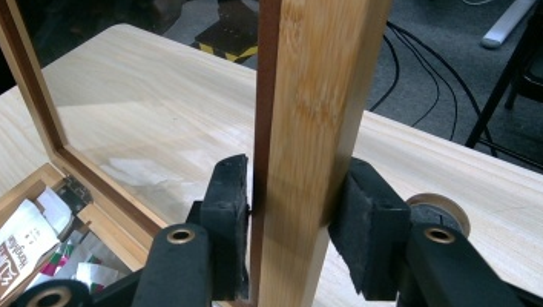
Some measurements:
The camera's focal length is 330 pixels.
<question>Is the point at (181, 229) more remote from the camera than the point at (488, 151)? True or false?</question>
<answer>false</answer>
<question>The point at (468, 95): more than 170 centimeters from the lens or not? True or false?</question>
<answer>false</answer>
<question>What's the distance from my viewpoint to the point at (523, 284)? Use a full sentence.</question>
<answer>The range from the camera to the point at (523, 284) is 22.8 centimeters.</answer>
<question>whats closer to the camera the point at (94, 235) or the point at (419, 120)
Use a full sentence.</question>
<answer>From the camera's viewpoint, the closer of the point at (94, 235) and the point at (419, 120) is the point at (94, 235).</answer>
<question>Estimate the distance between the camera and the point at (23, 243). Use a full sentence.</question>
<answer>In this image, the depth of the point at (23, 243) is roughly 21.8 centimeters.</answer>
